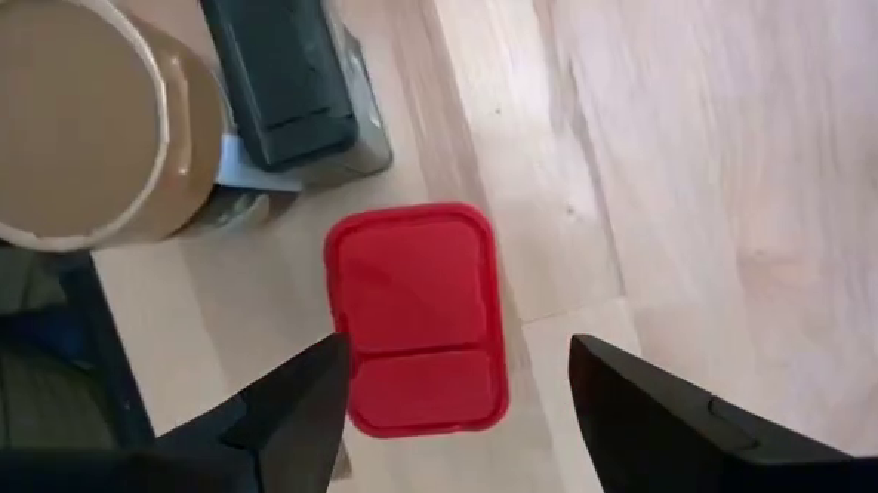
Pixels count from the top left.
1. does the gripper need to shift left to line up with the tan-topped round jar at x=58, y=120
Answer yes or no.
yes
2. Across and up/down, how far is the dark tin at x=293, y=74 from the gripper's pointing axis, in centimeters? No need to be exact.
left: 4 centimeters, up: 6 centimeters
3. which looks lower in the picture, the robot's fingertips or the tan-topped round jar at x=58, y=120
the robot's fingertips
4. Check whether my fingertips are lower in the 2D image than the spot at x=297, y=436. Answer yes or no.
no
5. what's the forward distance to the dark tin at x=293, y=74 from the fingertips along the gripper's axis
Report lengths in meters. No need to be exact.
around 0.04 meters
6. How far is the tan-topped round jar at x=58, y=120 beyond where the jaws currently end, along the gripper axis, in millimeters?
around 12 millimeters
